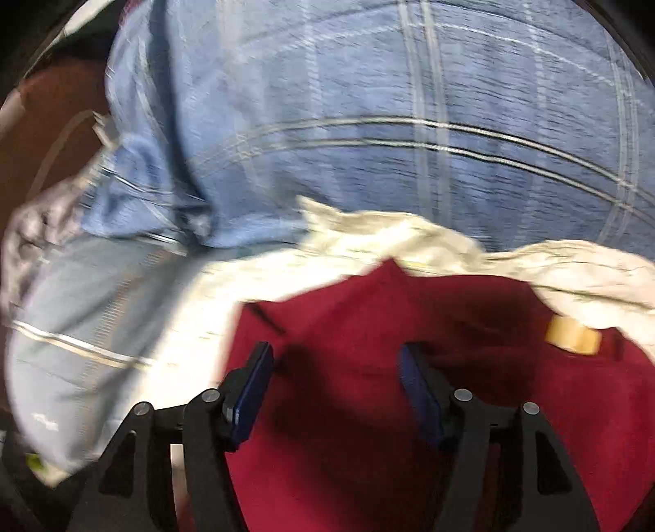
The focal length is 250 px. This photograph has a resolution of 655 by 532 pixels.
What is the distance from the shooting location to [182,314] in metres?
0.228

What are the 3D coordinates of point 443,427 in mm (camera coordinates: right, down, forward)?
(35, 46, 63)

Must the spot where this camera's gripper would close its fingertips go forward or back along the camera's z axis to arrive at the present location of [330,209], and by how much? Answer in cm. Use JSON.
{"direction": "forward", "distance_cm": 7.9}

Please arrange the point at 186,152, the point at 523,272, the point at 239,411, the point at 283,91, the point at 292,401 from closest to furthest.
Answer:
the point at 239,411 < the point at 292,401 < the point at 523,272 < the point at 283,91 < the point at 186,152

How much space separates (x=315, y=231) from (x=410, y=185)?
0.299 feet

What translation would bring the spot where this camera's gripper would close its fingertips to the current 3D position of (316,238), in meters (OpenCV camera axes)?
(-0.014, -0.071, 0.086)

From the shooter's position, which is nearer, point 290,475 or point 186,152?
point 290,475

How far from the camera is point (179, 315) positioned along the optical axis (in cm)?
23.1

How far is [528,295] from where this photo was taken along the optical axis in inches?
4.57

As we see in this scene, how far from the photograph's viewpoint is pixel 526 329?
105 millimetres

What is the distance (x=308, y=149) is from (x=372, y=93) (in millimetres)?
69

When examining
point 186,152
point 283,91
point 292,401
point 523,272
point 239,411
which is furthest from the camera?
point 186,152

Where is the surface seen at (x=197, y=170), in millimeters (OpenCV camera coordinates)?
(-159, -130, 253)

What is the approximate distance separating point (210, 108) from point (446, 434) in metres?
0.311

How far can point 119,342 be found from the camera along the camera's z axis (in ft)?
0.715

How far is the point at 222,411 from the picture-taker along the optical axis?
0.228 feet

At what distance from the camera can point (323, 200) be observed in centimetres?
21.1

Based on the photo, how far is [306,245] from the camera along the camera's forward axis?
0.215 m

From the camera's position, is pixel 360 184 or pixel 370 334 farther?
pixel 360 184

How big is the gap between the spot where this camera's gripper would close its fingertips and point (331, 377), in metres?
0.018

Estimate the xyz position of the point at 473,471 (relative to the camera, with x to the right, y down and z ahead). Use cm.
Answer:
(3.5, 4.7, 4.1)

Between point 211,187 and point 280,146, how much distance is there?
0.121m

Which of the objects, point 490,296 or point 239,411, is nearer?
point 239,411

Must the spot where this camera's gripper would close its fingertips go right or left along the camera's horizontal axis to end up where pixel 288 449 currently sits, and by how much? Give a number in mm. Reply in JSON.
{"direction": "left", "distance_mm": 20}

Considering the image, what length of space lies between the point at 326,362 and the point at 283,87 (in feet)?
0.675

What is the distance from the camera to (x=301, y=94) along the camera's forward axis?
0.160m
